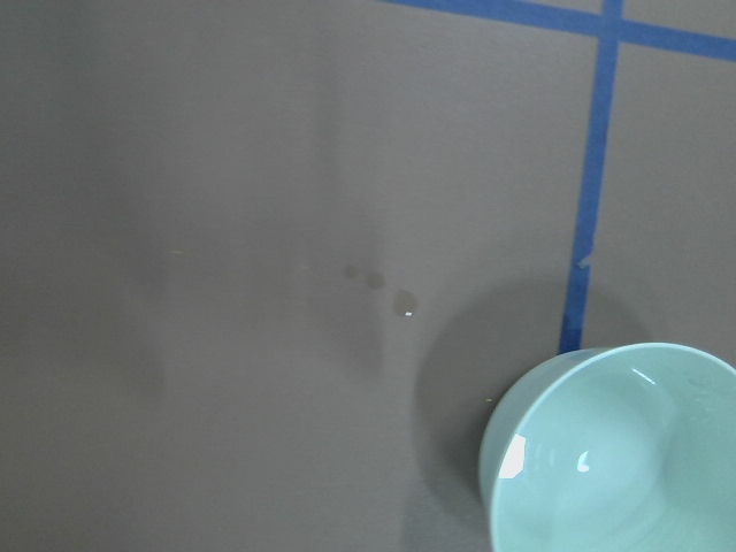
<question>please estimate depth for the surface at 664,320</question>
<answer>0.230 metres.</answer>
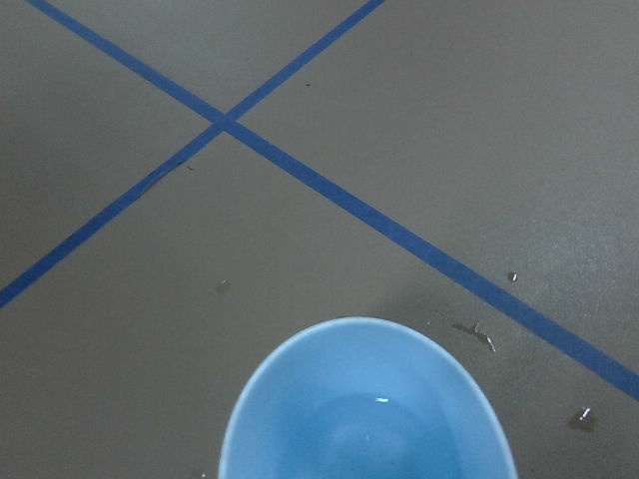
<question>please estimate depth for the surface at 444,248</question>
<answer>0.229 metres.</answer>
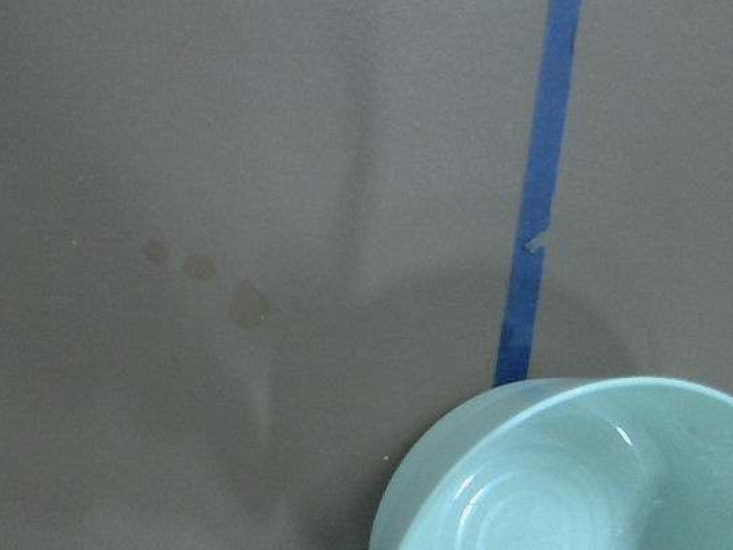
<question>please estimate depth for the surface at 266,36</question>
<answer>0.203 metres.</answer>
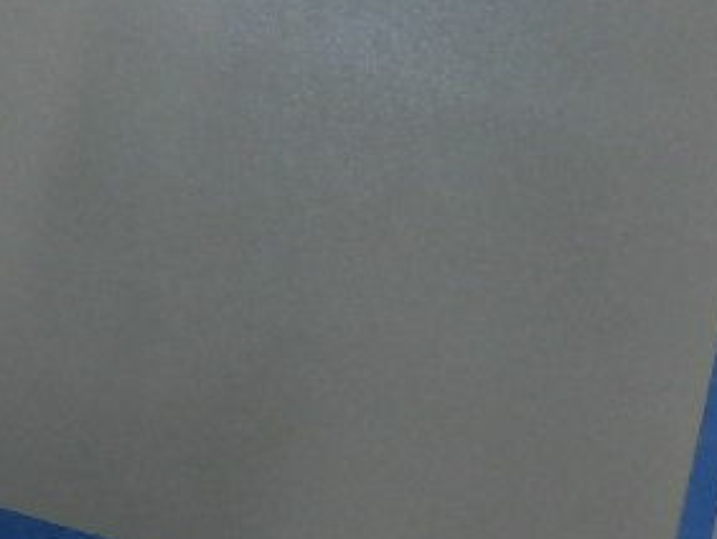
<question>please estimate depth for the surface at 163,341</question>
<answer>0.339 metres.</answer>
